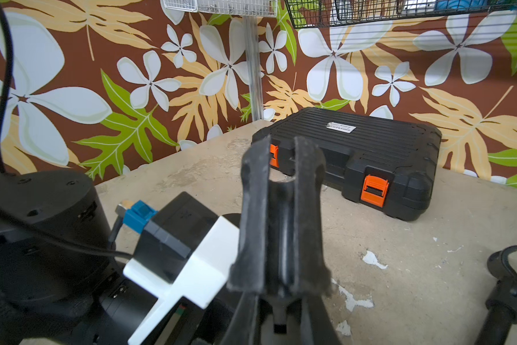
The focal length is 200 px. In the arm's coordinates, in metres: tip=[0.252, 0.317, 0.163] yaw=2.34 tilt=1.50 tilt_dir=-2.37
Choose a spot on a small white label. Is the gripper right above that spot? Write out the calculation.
Small white label: at (336, 126)
Where the gripper would land: (277, 282)
Offset right in the picture ≈ 0.139 m
Offset up in the picture ≈ 0.411 m
Picture right, in the arm's axes = (cos(yaw), sin(yaw)) = (cos(2.34), sin(2.34)) = (-0.696, 0.718)
Picture up, in the arm's axes = (-sin(yaw), cos(yaw)) = (-0.718, -0.696)
Move = offset right · picture right + offset up · picture up = 0.139 · (-0.696, 0.718) + 0.411 · (-0.718, -0.696) = (-0.392, -0.186) m
New position = tip + move = (0.252, 0.317) + (-0.392, -0.186) = (-0.140, 0.131) m
Length of the move = √((-0.392)² + (-0.186)²) = 0.434 m
Lined up (within 0.02 m)? 0.434 ≥ 0.02, so no
